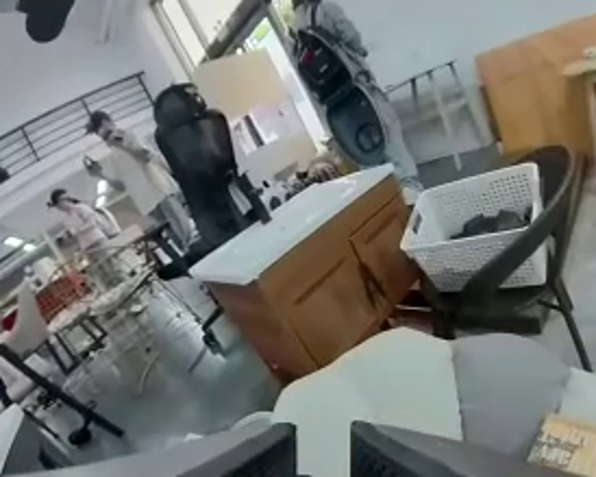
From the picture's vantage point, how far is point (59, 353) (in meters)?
2.903

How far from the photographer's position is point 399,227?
101.4 cm

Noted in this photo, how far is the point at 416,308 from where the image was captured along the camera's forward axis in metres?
1.260

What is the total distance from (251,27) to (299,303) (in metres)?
4.536

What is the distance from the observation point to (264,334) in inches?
34.95

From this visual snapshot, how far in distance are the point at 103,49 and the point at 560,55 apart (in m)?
6.805

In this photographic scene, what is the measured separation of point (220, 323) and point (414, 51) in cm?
268.9

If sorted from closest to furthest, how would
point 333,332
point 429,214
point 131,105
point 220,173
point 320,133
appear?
point 333,332 → point 429,214 → point 220,173 → point 320,133 → point 131,105

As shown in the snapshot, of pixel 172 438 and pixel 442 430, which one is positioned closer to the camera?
pixel 442 430

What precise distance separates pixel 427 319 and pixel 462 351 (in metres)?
0.610

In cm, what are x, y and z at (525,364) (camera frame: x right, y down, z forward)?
(45.6, 25.1, 54.1)

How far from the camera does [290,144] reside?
153.79 inches

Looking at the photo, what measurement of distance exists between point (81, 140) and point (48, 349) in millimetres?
3948

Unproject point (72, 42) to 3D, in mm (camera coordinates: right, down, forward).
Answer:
(-4071, -3550, 4889)

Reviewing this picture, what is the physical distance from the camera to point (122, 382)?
1.895 metres

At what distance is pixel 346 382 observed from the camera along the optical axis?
638 mm

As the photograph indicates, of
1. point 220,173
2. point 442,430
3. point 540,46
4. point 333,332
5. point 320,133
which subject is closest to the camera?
point 442,430

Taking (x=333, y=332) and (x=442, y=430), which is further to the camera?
(x=333, y=332)

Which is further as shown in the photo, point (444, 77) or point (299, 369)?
point (444, 77)

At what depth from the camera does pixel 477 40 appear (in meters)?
2.164

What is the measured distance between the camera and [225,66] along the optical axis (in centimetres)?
335.3

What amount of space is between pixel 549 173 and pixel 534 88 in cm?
196.1

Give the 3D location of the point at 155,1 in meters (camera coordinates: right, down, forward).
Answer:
(-2.594, -4.268, 5.033)
